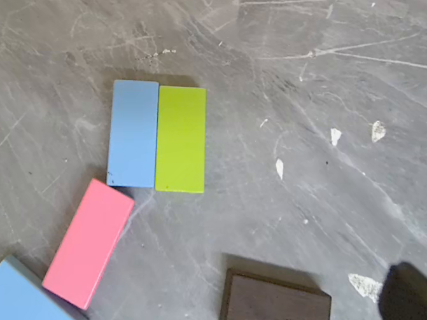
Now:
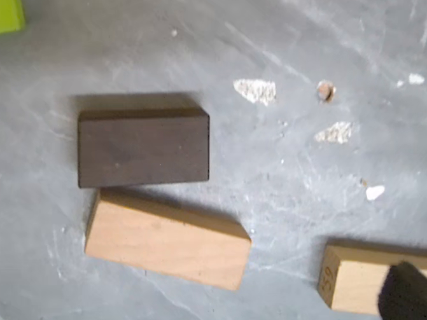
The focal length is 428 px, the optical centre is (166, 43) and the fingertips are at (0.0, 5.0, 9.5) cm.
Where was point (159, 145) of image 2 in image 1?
[290, 312]
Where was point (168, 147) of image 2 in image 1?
[297, 316]
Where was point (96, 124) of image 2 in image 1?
[244, 280]
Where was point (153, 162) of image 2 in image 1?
out of view
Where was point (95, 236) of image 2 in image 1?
out of view
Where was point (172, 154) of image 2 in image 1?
out of view
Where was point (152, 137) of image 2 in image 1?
[285, 304]
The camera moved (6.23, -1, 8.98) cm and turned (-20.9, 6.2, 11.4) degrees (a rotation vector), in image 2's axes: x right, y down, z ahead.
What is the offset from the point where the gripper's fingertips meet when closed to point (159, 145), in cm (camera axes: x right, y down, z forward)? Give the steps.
Match in image 1: (290, 312)
Lens distortion: small
Corrected for the turn = (290, 312) rotated by (20.9, -6.2, -11.4) degrees = (257, 105)
Disparity in x = 257 − 159 = 98 px
Pixels from centre = 257 − 166 = 91 px
Depth = (focal length × move right − pixels from centre × move ahead) ÷ disparity = (428 × 6.23 − 91 × 8.98) ÷ 98 = (2666.44 − 817.18) ÷ 98 = 1849.26 ÷ 98 = 18.9 cm
Right of the camera ≈ -0.3 cm
Down from the camera ≈ 4.2 cm
Offset = (right, down, depth) − fingertips = (-0.3, 4.2, 18.9) − (0.0, 5.0, 9.5) = (-0.3, -0.8, 9.4) cm
Between the fingers? no
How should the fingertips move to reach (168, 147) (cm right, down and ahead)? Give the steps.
Match in image 1: (297, 316)
Lens distortion: small
Corrected for the turn = (297, 316) rotated by (20.9, -6.2, -11.4) degrees = (263, 107)
Disparity in x = 263 − 168 = 95 px
Pixels from centre = 263 − 166 = 97 px
Depth = (focal length × move right − pixels from centre × move ahead) ÷ disparity = (428 × 6.23 − 97 × 8.98) ÷ 95 = (2666.44 − 871.06) ÷ 95 = 1795.38 ÷ 95 = 18.9 cm
Right of the camera ≈ 0.1 cm
Down from the camera ≈ 4.3 cm
Offset = (right, down, depth) − fingertips = (0.1, 4.3, 18.9) − (0.0, 5.0, 9.5) = (0.1, -0.7, 9.4) cm
Between the fingers? no
